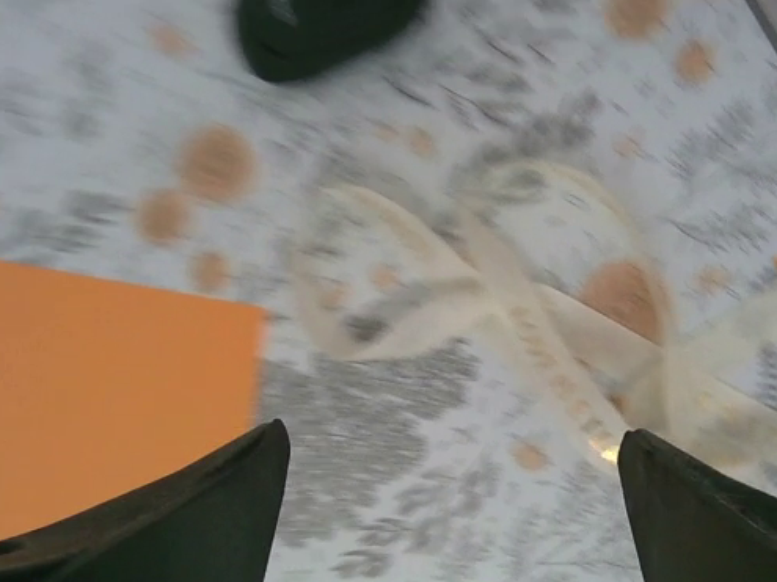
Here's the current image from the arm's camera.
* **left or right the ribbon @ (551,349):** right
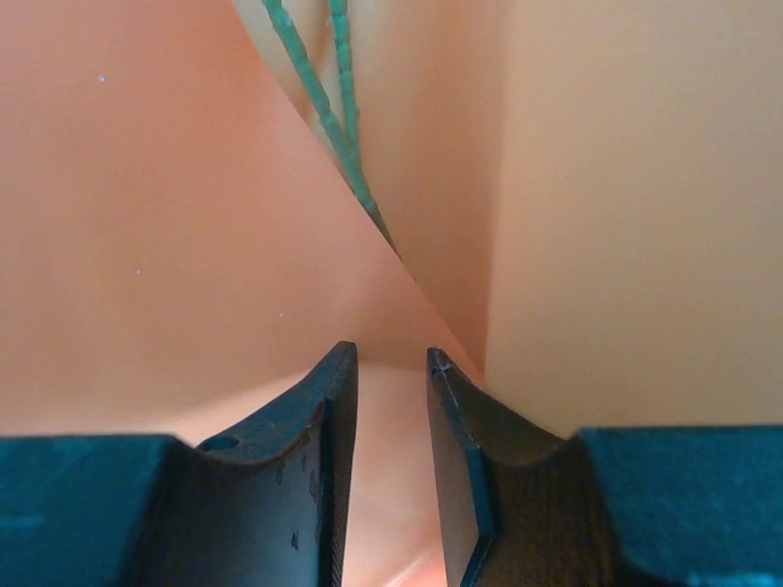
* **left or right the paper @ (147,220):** left
